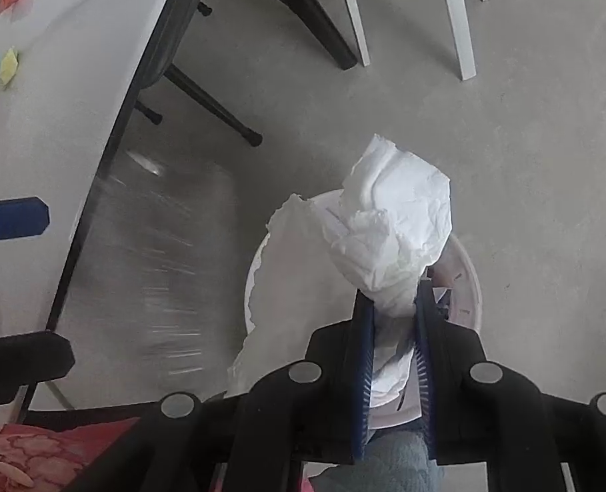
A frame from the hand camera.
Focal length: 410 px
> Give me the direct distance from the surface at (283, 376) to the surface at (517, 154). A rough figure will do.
906 millimetres
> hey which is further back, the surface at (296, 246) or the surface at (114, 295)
the surface at (114, 295)
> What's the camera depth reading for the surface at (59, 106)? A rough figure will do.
308 millimetres
